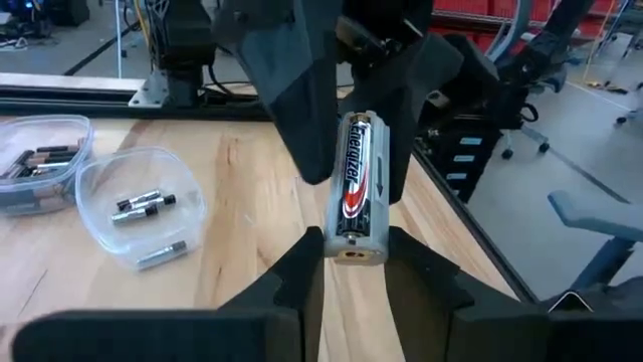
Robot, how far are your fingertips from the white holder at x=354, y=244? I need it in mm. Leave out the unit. 13
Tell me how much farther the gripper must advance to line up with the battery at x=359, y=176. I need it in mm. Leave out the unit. 6
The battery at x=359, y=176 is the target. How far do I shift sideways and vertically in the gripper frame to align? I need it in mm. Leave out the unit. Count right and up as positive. (1, 21)
